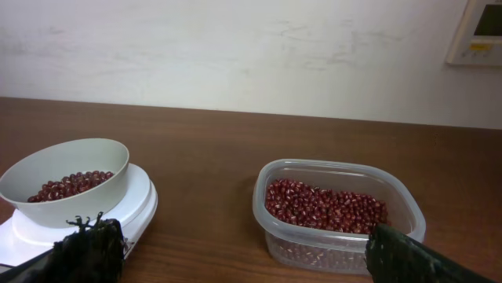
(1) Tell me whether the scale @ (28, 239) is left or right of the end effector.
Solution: Left
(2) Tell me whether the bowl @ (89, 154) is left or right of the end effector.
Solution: Left
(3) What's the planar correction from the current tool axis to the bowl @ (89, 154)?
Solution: Left: 20.8 cm and down: 8.0 cm
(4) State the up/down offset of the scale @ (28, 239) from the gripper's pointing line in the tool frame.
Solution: Down: 12.4 cm
